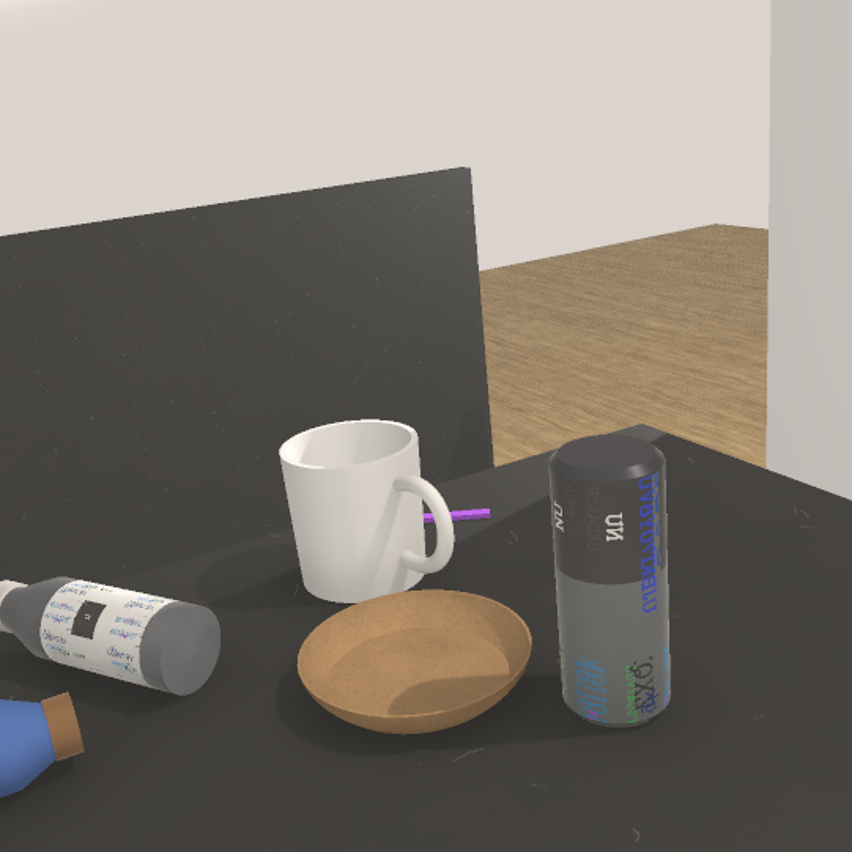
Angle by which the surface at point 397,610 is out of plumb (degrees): 34
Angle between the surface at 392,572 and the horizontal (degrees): 87
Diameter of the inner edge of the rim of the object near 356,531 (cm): 8.0
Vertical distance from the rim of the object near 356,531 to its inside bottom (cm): 8.8
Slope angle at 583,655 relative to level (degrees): 90
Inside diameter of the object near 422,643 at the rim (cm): 12.2
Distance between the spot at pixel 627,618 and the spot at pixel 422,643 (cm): 14.8
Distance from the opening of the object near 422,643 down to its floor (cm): 1.7
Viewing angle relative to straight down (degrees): 71
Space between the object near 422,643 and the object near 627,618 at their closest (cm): 1.7
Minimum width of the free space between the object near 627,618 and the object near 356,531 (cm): 10.2
